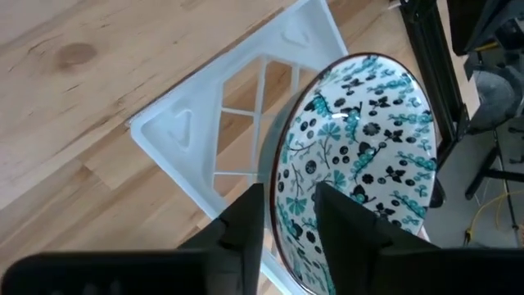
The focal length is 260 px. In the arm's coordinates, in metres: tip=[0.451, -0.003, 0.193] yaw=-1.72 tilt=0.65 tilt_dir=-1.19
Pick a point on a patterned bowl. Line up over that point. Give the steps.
Patterned bowl: at (357, 142)
Where the gripper would land: (172, 157)
Gap right in the image ~ 0.075 m
Gap up in the image ~ 0.018 m
Image right, in the arm's axes = (cos(yaw), sin(yaw)) = (cos(-1.72), sin(-1.72)) = (-0.149, -0.989)
Image up, in the arm's axes = (-sin(yaw), cos(yaw)) = (0.989, -0.149)
Move = gap right * image right + gap up * image up = 0.075 * (-0.149, -0.989) + 0.018 * (0.989, -0.149) = (0.007, -0.077) m
New position = tip + move = (0.451, -0.003) + (0.007, -0.077) = (0.458, -0.080) m
Distance to move = sqrt(0.007**2 + (-0.077)**2) = 0.077 m
Lined up before the move (within 0.02 m)? 0.077 >= 0.02, so no
